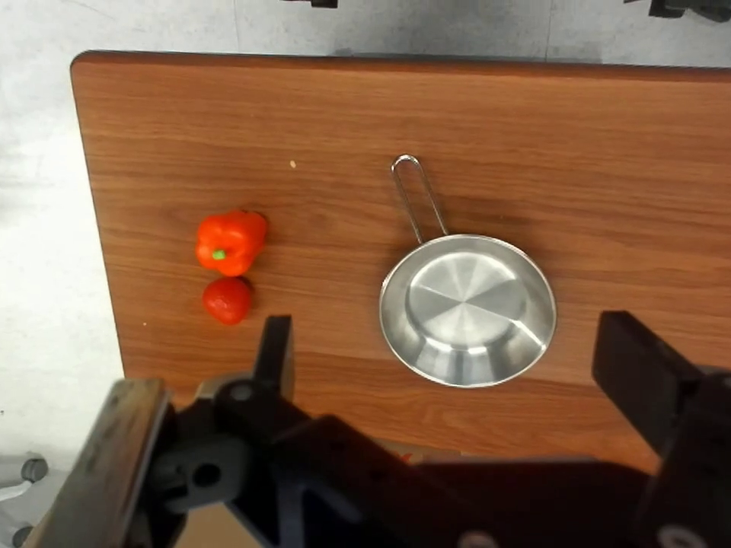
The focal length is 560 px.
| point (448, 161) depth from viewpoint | 42.0 centimetres |
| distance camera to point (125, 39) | 114.5 centimetres |
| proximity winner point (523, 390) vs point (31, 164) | Point (523, 390) |
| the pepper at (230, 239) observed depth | 41.0 centimetres |
